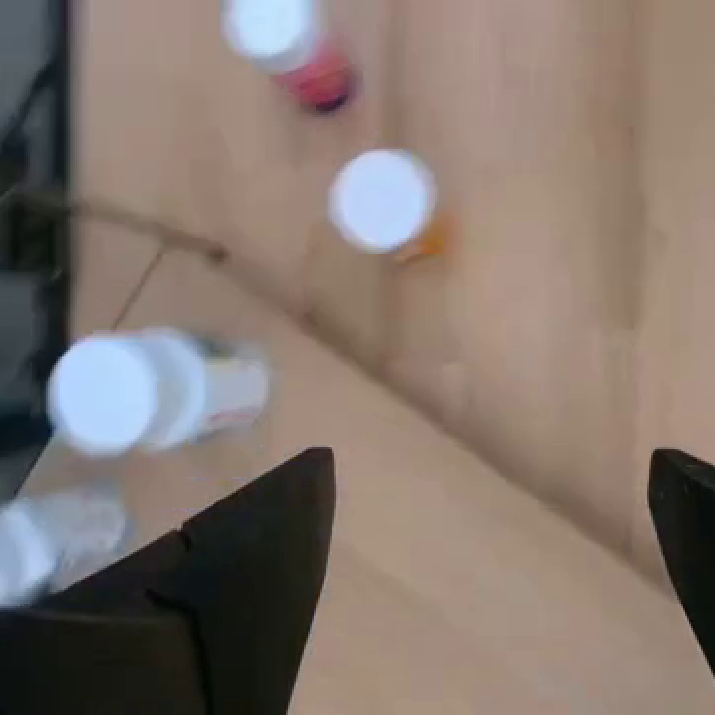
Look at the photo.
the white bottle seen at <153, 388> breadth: 45 mm
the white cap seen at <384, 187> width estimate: 48 mm
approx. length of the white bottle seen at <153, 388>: 94 mm
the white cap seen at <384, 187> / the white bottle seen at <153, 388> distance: 132 mm
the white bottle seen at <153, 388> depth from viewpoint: 229 mm
